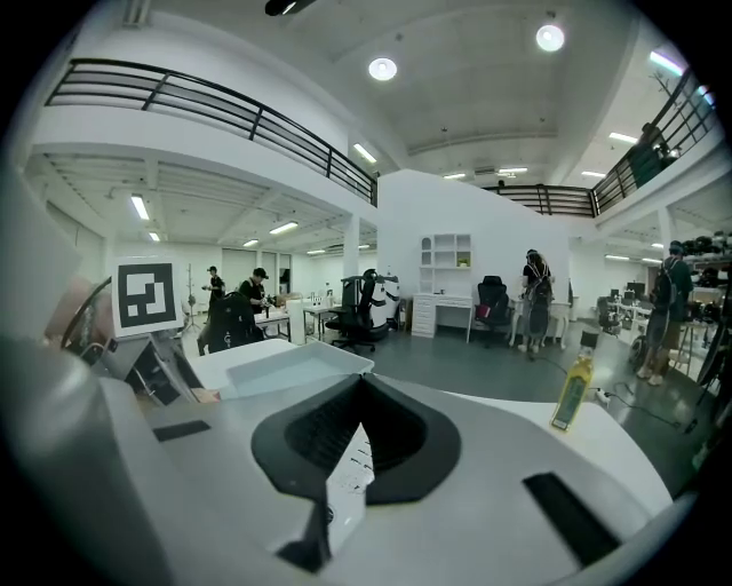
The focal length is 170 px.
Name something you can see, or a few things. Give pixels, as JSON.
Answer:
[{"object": "pan", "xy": [291, 369]}]

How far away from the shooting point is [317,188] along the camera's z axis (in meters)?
2.583

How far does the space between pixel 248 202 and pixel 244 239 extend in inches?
95.00

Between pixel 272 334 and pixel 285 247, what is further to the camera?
pixel 285 247

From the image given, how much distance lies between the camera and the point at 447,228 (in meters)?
3.025

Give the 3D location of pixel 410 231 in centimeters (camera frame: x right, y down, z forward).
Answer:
(89.1, -121.3, 340.3)

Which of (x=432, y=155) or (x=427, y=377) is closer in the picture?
(x=427, y=377)

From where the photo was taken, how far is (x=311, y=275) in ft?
22.073

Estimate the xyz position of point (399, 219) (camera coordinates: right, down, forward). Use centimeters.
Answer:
(70.6, -153.6, 352.0)

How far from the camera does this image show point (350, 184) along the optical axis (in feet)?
11.069

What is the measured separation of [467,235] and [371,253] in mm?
4096

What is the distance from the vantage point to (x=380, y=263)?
3.771 metres

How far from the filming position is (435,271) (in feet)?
10.356

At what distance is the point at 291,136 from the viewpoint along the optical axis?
2.246 meters

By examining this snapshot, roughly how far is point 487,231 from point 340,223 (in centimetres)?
324.7

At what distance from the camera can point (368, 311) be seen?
2.196 metres

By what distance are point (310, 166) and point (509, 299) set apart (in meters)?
4.218

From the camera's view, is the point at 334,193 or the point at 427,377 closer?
the point at 427,377
